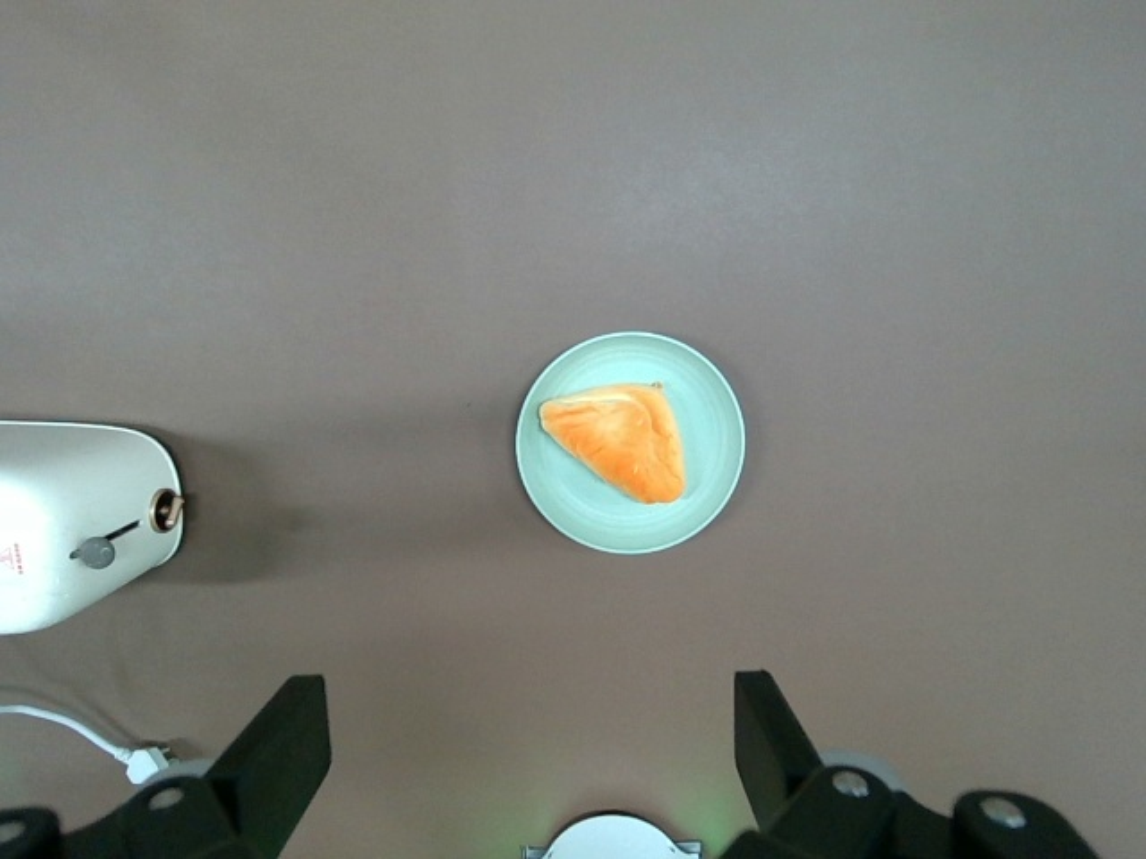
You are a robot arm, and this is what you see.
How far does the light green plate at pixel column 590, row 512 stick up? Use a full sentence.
In this pose, the height of the light green plate at pixel column 590, row 512 is 22 mm.
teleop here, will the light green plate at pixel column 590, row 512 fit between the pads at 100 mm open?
no
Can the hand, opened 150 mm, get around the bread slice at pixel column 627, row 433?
yes
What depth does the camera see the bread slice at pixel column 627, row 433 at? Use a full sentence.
From where the picture was taken, the bread slice at pixel column 627, row 433 is about 596 mm away.
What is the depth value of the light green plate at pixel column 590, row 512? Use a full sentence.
The distance between the lens and the light green plate at pixel column 590, row 512 is 629 mm.
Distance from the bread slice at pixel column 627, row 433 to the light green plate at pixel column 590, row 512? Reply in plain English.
Straight-line distance, the light green plate at pixel column 590, row 512 to the bread slice at pixel column 627, row 433: 85 mm.
